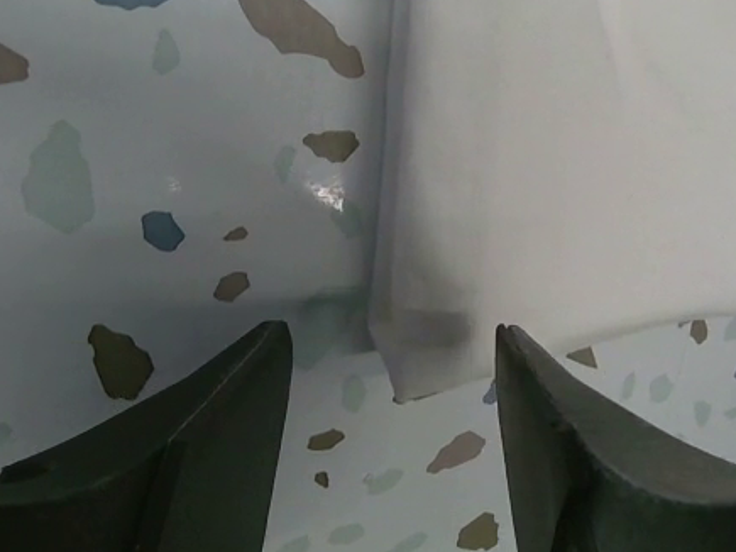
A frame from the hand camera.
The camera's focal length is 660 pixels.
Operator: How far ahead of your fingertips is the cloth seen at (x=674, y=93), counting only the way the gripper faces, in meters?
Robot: About 0.084 meters
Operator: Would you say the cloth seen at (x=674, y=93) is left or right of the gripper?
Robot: Right
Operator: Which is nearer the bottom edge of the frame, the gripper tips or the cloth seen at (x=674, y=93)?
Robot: The gripper tips
